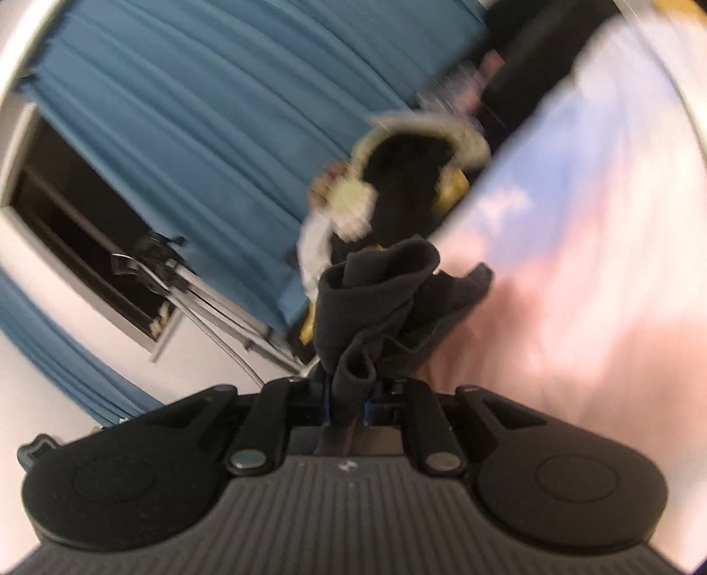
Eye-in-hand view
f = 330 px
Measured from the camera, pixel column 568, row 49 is twenty inches away.
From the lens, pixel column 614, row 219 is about eight inches away.
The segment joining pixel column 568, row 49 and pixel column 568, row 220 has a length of twenty-six inches.
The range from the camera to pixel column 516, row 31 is thirty-six inches.
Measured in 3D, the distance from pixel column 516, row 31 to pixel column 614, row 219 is fifty-one inches.
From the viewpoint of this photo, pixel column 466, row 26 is forty-three inches away.
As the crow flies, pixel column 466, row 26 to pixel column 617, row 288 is sixty-two inches.
